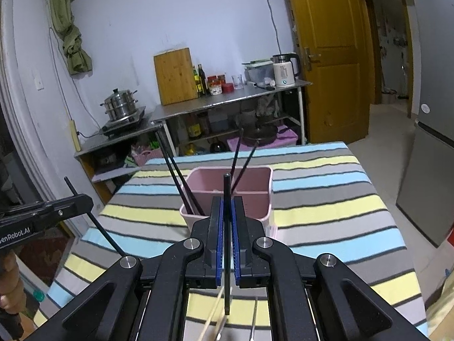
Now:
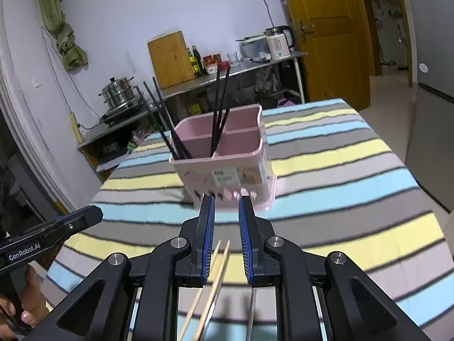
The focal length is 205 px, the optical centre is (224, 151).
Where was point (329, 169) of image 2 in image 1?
[327, 224]
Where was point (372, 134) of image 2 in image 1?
[370, 188]
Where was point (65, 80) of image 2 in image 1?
[68, 84]
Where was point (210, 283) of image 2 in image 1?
[214, 323]
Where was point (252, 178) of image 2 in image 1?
hidden
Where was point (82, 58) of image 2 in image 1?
[87, 64]
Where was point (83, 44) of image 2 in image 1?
[89, 49]
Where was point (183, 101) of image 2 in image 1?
[183, 119]
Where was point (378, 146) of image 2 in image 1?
[374, 203]
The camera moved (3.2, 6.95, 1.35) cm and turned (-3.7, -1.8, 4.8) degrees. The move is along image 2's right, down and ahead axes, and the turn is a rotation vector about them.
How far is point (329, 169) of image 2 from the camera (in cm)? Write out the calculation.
Match in image 1: (327, 224)
Lens distortion: too large to triangulate
Depth ≈ 33.0 cm
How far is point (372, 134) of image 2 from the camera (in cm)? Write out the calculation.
Match in image 1: (370, 188)
Lens distortion: too large to triangulate
Depth ≈ 35.6 cm
